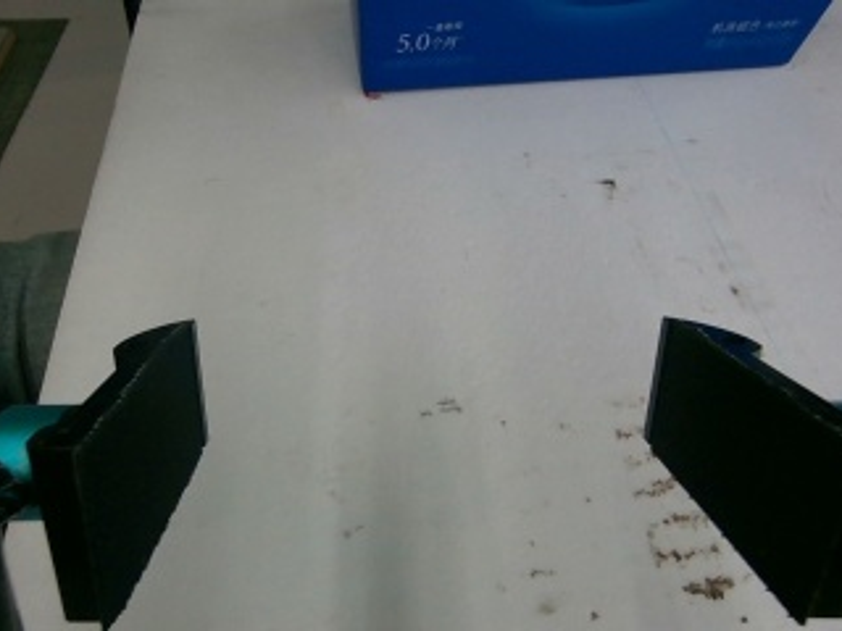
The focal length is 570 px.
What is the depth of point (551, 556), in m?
0.194
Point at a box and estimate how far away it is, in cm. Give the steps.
Location: (585, 46)
Edges: (359, 47), (798, 47)
Apparent size = 798 − 359 = 439 px
True size ≈ 24.5 cm
Depth = focal length × true size / apparent size = 570 × 24.5 / 439 = 31.8 cm
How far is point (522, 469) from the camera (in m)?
0.210
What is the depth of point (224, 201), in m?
0.284
